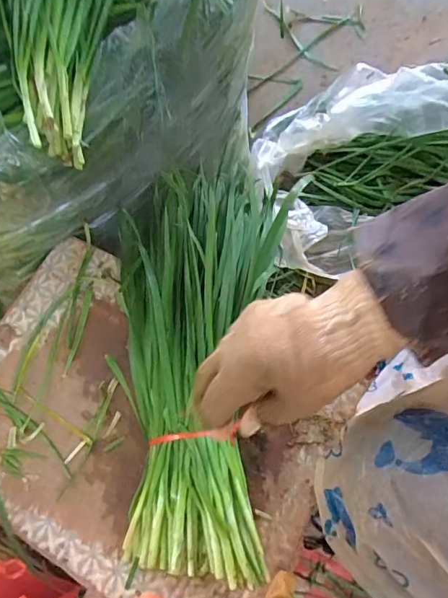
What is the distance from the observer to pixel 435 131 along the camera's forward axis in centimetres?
75.9

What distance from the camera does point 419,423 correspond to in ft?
0.91

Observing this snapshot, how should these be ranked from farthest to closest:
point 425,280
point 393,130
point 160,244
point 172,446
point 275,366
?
point 393,130 > point 160,244 > point 172,446 > point 275,366 > point 425,280

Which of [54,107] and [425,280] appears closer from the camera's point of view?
[425,280]

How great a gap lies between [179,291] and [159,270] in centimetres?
5.1

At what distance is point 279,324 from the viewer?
27.9 centimetres

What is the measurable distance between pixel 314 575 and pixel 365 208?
58.6cm

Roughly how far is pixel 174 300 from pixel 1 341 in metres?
0.24

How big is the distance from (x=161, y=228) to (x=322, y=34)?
30.55 inches

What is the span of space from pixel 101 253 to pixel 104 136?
171mm

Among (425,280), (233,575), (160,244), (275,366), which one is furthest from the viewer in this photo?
(160,244)

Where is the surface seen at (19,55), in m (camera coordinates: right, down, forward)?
(-0.164, -0.195, 0.347)

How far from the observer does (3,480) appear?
1.522 ft

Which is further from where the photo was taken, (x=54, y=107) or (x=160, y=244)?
(x=160, y=244)

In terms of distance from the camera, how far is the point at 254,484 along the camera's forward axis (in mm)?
440

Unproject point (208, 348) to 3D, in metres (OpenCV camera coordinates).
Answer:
(-0.015, 0.045, 0.396)

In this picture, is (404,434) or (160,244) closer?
(404,434)

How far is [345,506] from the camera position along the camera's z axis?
29.4 cm

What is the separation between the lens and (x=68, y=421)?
483 mm

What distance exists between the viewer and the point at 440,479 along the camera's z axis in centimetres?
25.2

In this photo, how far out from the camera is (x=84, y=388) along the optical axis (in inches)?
19.47

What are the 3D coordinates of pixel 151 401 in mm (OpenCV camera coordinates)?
(-72, 101, 426)
